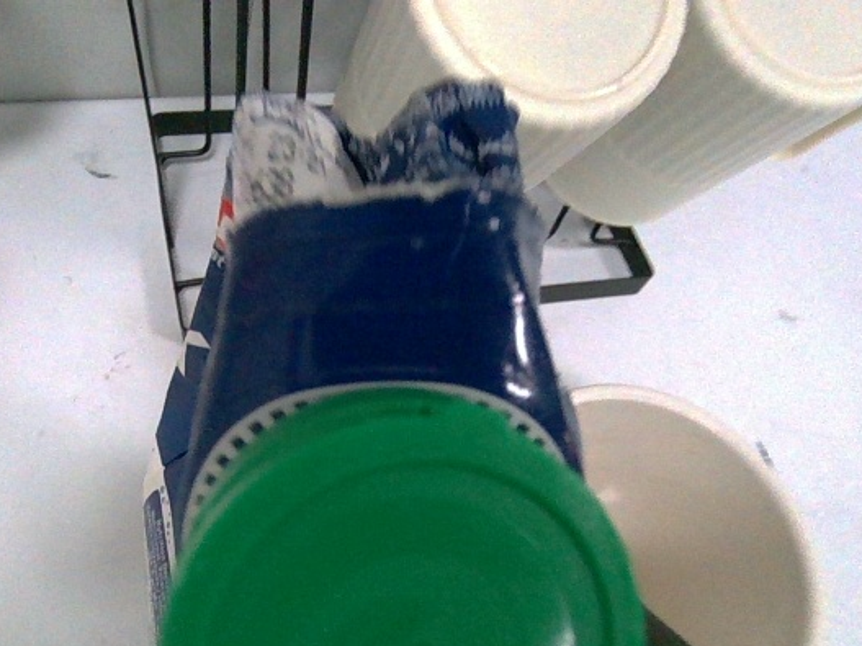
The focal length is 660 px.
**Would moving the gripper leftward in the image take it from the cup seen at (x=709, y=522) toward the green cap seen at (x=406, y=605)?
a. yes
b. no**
a

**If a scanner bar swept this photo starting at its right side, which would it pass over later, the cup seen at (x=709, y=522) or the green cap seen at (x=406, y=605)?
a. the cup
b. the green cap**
b

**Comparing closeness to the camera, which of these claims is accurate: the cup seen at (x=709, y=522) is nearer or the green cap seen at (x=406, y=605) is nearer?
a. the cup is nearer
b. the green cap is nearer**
b

